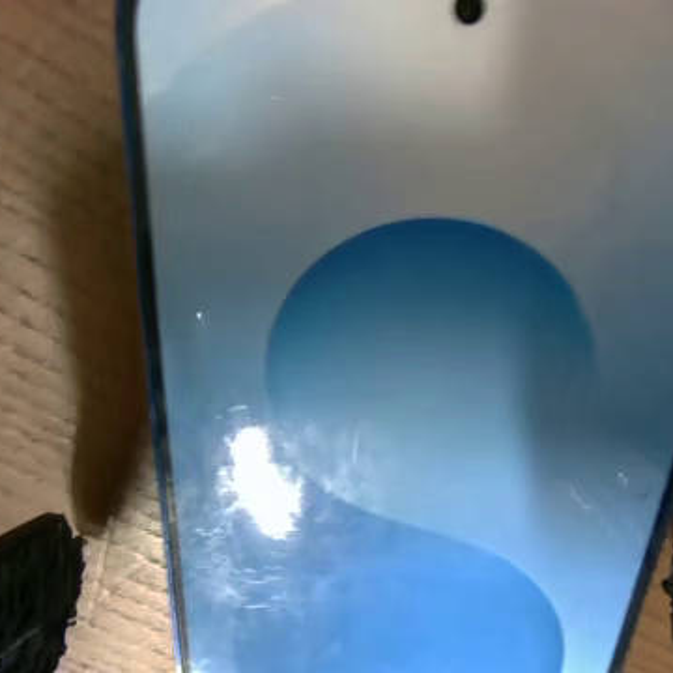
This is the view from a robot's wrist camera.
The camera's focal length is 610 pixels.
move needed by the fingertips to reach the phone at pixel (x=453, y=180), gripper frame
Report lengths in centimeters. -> right 0.9 cm, up 5.8 cm, forward 0.0 cm
